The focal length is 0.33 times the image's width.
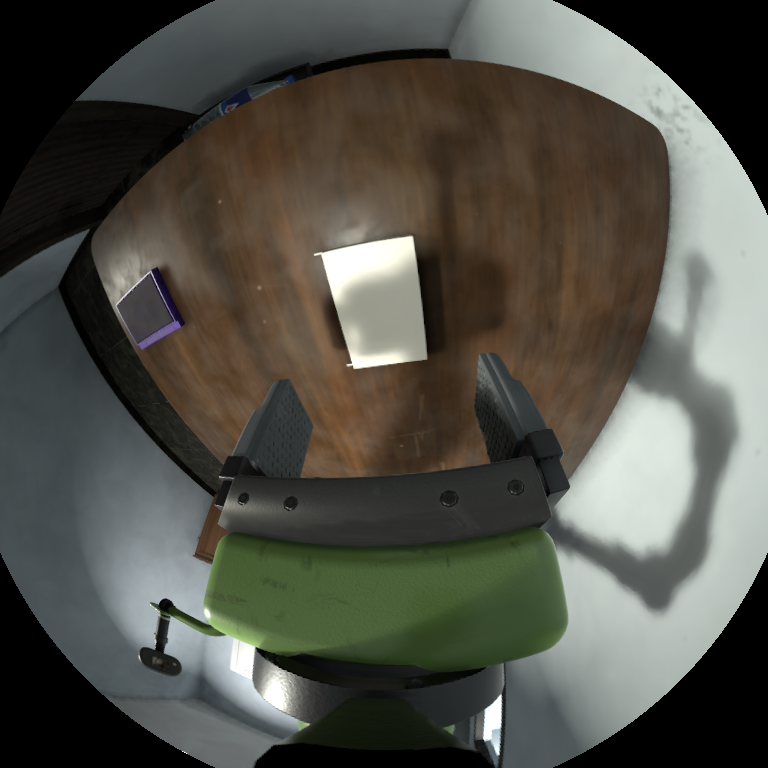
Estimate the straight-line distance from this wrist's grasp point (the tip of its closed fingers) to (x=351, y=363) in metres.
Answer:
0.083

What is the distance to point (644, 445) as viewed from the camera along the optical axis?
0.619ft

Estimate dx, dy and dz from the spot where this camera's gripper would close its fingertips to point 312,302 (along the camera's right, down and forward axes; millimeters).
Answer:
(-54, -66, 45)

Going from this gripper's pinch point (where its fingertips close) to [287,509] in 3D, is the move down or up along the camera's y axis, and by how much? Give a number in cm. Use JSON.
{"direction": "down", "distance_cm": 3.0}

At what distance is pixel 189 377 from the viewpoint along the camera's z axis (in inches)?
8.89

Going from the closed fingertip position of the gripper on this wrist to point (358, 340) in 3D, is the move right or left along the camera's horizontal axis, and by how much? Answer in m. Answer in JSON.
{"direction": "left", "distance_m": 0.020}

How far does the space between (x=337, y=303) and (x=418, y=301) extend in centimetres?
5.6

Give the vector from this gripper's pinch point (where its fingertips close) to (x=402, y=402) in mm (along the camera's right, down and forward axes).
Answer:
(17, 12, 108)

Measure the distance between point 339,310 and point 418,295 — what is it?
5.6cm

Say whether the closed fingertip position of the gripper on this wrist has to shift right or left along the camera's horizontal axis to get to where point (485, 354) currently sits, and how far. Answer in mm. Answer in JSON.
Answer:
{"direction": "right", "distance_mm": 47}

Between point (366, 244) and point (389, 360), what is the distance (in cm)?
9.0

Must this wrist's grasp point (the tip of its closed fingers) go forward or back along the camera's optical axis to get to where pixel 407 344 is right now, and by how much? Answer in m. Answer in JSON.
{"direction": "forward", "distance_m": 0.055}

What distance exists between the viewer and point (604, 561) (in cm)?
22.1

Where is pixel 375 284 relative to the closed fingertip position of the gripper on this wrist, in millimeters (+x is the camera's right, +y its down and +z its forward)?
(-7, -71, 26)

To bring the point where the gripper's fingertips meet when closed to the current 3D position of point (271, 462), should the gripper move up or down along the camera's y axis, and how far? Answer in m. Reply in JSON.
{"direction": "down", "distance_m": 0.028}

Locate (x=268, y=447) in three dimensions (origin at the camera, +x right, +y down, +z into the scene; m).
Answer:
(-0.049, 0.027, 0.097)

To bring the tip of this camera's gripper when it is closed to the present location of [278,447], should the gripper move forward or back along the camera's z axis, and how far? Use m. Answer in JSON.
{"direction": "back", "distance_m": 0.026}

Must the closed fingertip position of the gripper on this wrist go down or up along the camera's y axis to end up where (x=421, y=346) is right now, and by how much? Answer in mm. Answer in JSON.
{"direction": "up", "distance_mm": 34}

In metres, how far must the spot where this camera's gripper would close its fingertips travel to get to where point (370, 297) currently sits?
0.072

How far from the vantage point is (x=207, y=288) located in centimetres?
16.4
